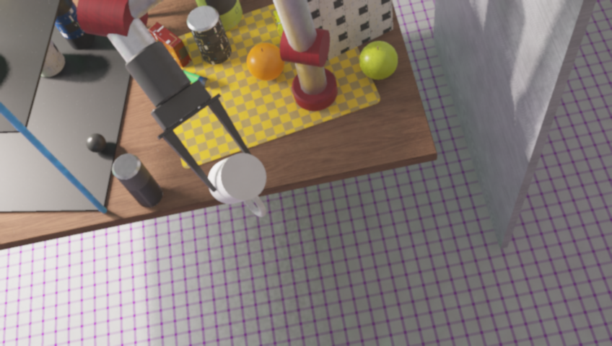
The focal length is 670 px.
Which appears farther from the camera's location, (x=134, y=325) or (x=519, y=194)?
(x=134, y=325)

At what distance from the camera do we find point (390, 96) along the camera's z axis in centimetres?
136.0

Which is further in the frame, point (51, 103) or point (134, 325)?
point (134, 325)

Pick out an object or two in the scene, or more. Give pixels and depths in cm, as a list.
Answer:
- can (209, 34): 136.3 cm
- mug (239, 182): 98.7 cm
- ball (96, 143): 135.7 cm

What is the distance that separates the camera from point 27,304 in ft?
6.29

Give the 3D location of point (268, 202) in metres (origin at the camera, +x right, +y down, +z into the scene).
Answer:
(-0.109, 0.087, 1.958)

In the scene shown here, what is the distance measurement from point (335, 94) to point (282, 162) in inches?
6.96

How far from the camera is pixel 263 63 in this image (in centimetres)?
135.7

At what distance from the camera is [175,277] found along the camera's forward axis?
6.204 ft

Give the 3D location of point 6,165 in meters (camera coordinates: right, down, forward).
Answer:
(-0.629, -0.016, 1.405)

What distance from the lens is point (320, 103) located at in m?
1.34

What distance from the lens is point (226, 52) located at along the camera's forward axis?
143.4 centimetres

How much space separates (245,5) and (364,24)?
307 mm

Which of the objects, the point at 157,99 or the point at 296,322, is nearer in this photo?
the point at 157,99

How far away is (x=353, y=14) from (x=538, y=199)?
0.85 metres

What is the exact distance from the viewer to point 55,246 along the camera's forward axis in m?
1.99

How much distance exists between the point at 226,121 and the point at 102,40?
0.65m

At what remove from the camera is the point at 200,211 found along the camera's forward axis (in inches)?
77.78
